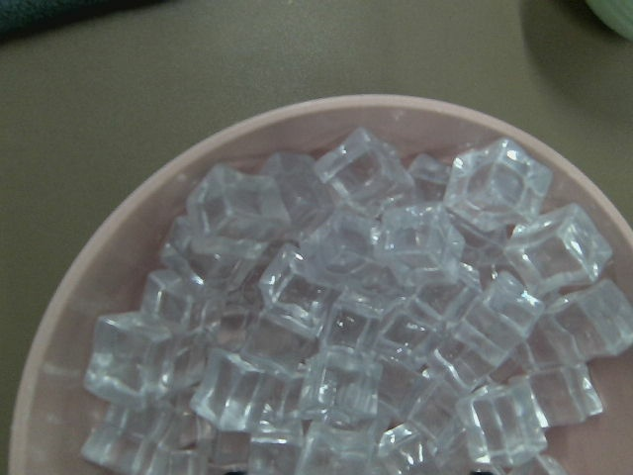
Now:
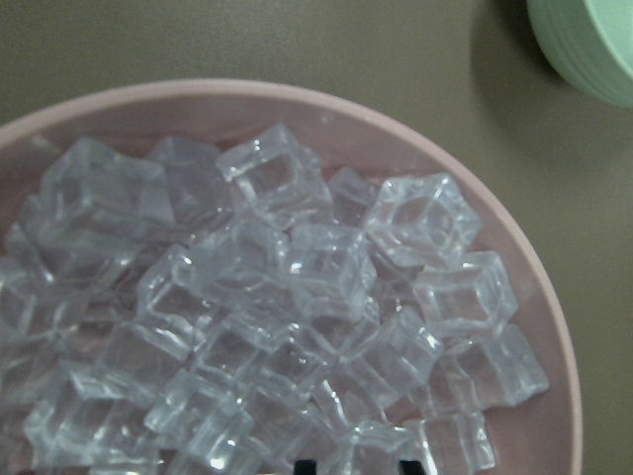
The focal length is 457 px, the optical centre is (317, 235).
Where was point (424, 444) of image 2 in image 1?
[532, 397]
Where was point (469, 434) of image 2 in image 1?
[576, 385]
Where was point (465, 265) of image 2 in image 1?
[550, 222]
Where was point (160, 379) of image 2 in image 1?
[292, 359]
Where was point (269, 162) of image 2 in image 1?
[355, 161]
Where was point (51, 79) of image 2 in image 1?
[161, 126]
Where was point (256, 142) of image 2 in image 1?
[342, 147]
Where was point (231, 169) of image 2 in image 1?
[325, 174]
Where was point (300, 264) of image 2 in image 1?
[393, 244]
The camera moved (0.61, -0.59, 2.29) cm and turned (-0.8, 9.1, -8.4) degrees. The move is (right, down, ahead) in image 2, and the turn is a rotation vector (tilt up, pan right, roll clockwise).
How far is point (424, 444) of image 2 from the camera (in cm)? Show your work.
Match in image 1: (532, 397)
Lens distortion: small
With the camera's turn undone = (532, 397) rotated by (0.8, -9.1, 8.4) degrees = (425, 404)
Disparity in y = 404 - 444 = -40 px
Pixels from centre = 404 - 235 = 169 px
Depth = (focal length * move down - pixels from centre * move ahead) / disparity = (457 * (-0.59) - 169 * 2.29) / (-40) = (-269.63 - 387.01) / (-40) = -656.64 / (-40) = 16.4 cm
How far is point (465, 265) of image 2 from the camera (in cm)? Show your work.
Match in image 1: (550, 222)
Lens distortion: small
With the camera's turn undone = (550, 222) rotated by (0.8, -9.1, 8.4) degrees = (465, 244)
Disparity in y = 244 - 265 = -21 px
Pixels from centre = 244 - 235 = 9 px
Depth = (focal length * move down - pixels from centre * move ahead) / disparity = (457 * (-0.59) - 9 * 2.29) / (-21) = (-269.63 - 20.61) / (-21) = -290.24 / (-21) = 13.8 cm
